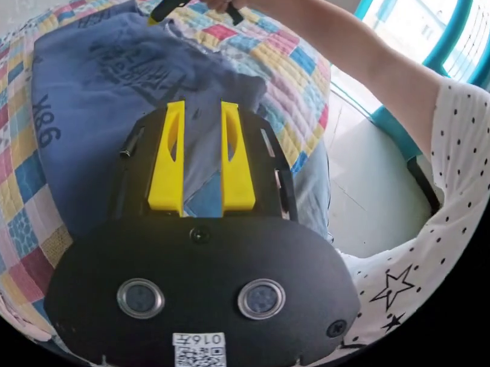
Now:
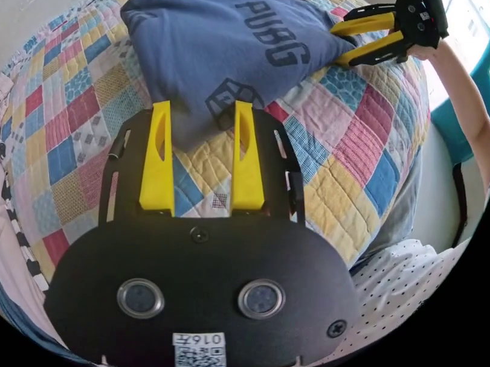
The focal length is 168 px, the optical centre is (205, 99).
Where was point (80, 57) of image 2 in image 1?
[4, 79]
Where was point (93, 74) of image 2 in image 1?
[8, 94]
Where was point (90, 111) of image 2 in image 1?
[3, 122]
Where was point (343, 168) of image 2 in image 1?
hidden
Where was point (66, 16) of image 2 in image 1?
[3, 40]
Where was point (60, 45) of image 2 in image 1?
out of view
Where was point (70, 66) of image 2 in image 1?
out of view
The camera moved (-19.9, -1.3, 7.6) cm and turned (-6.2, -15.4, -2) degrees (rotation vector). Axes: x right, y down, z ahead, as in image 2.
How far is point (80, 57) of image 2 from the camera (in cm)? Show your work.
In image 1: (4, 79)
Lens distortion: too large to triangulate
Depth ≈ 34.9 cm
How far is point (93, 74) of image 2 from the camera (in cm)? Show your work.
In image 1: (8, 94)
Lens distortion: too large to triangulate
Depth ≈ 31.0 cm
